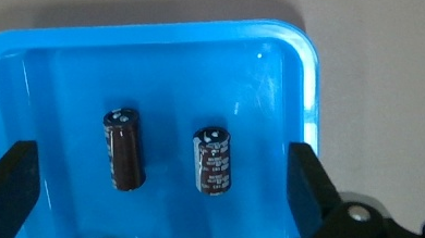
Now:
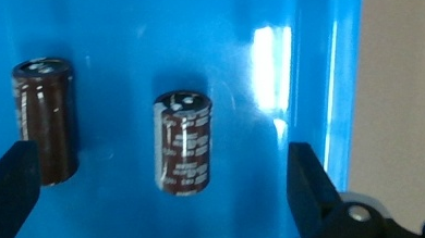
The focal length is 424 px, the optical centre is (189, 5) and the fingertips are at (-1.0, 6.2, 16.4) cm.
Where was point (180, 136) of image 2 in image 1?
[210, 159]
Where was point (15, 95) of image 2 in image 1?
[106, 136]
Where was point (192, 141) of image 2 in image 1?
[218, 162]
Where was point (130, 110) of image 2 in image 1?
[177, 141]
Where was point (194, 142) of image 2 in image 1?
[220, 162]
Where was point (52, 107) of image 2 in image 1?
[129, 142]
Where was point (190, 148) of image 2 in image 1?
[217, 166]
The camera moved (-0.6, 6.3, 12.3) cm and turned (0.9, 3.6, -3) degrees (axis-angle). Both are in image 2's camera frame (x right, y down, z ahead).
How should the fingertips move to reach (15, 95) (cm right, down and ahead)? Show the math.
Match in image 1: (106, 136)
Lens distortion: small
Without the rotation = (106, 136) rotated by (-0.9, -3.6, 3) degrees = (70, 140)
Parallax in x = 70 - 15 = 55 px
Pixels from centre = 70 - 189 = -119 px
Depth = (focal length * move right - pixels from centre * move ahead) / parallax = (424 * (-0.6) - (-119) * 12.3) / 55 = (-254.4 - (-1463.7)) / 55 = 1209.3 / 55 = 22.0 cm
Right of the camera = (x - centre x) * depth / focal length = (15 - 189) * 22.0 / 424 = -9.0 cm
Down from the camera = (y - centre y) * depth / focal length = (95 - 5) * 22.0 / 424 = 4.7 cm
Offset = (right, down, depth) - fingertips = (-9.0, 4.7, 22.0) - (-1.0, 6.2, 16.4) = (-8.0, -1.5, 5.6) cm
Is that point where the fingertips would close? no
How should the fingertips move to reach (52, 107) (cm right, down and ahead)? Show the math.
Match in image 1: (129, 142)
Lens distortion: small
Without the rotation = (129, 142) rotated by (-0.9, -3.6, 3) degrees = (94, 147)
Parallax in x = 94 - 52 = 42 px
Pixels from centre = 94 - 189 = -95 px
Depth = (focal length * move right - pixels from centre * move ahead) / parallax = (424 * (-0.6) - (-95) * 12.3) / 42 = (-254.4 - (-1168.5)) / 42 = 914.1 / 42 = 21.8 cm
Right of the camera = (x - centre x) * depth / focal length = (52 - 189) * 21.8 / 424 = -7.0 cm
Down from the camera = (y - centre y) * depth / focal length = (107 - 5) * 21.8 / 424 = 5.2 cm
Offset = (right, down, depth) - fingertips = (-7.0, 5.2, 21.8) - (-1.0, 6.2, 16.4) = (-6.0, -1.0, 5.4) cm
Is that point where the fingertips would close? no
